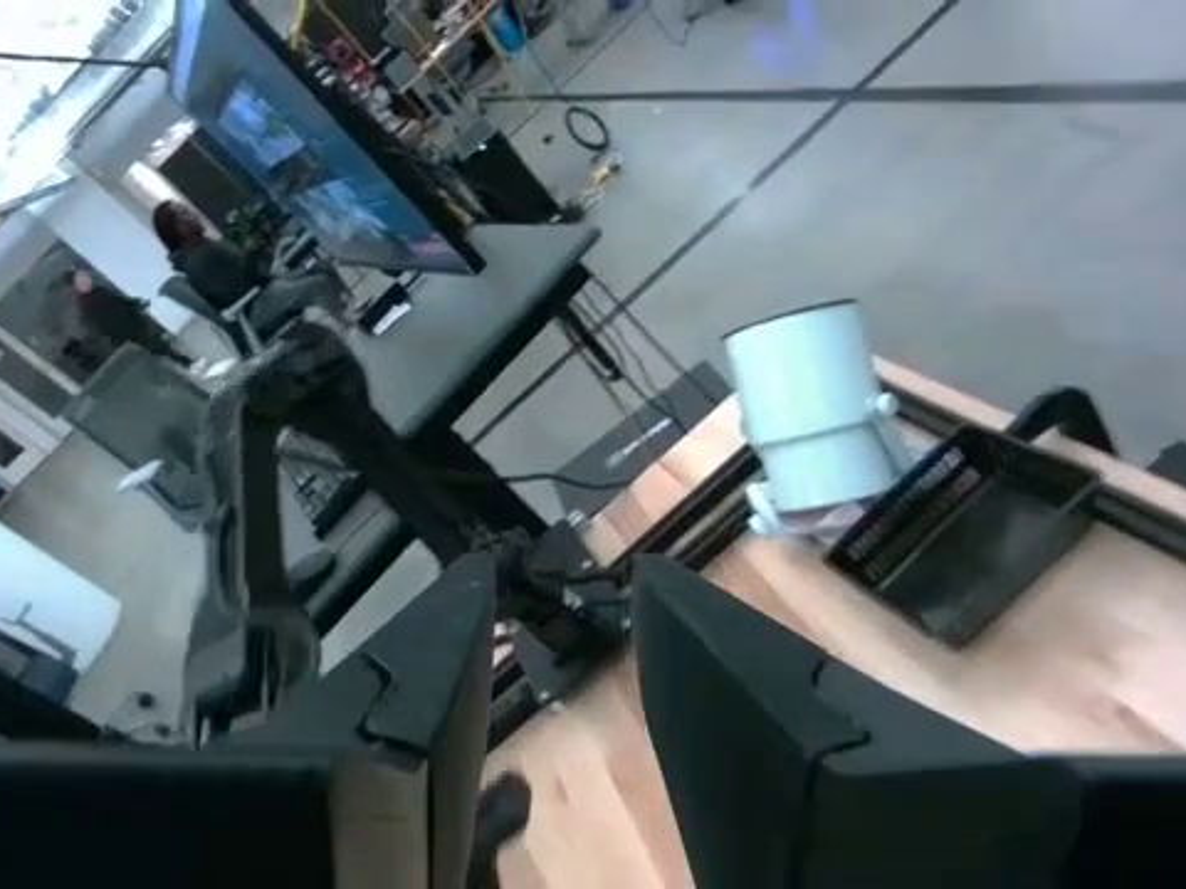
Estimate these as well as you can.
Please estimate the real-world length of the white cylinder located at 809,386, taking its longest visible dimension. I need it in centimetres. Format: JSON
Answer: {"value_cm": 14.8}
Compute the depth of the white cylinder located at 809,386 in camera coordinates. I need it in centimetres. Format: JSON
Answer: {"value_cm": 60.7}
